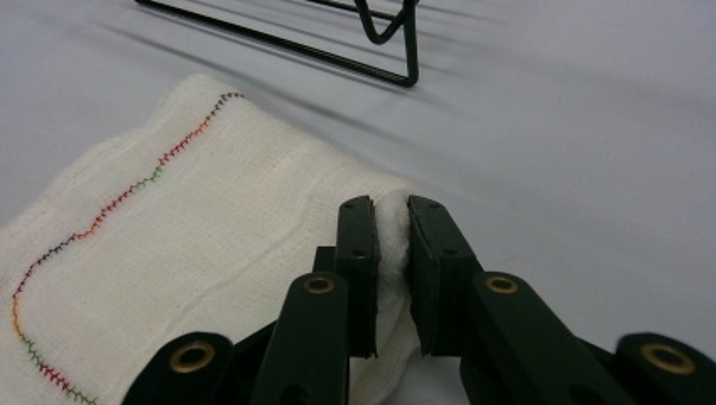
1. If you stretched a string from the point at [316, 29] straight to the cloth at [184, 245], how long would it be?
Around 4.9 inches, point to point.
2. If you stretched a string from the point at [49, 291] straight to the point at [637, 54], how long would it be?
Around 9.2 inches, point to point.
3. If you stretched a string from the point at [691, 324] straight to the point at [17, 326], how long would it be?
Around 7.9 inches, point to point.
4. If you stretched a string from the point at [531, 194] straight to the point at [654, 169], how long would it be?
Around 1.6 inches, point to point.
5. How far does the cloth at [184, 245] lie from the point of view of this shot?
The cloth at [184, 245] sits about 4.9 inches away.
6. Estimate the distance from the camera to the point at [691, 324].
3.8 inches.
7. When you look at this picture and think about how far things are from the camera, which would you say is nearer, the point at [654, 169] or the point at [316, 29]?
The nearer one is the point at [654, 169].
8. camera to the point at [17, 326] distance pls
That's 4.6 inches.
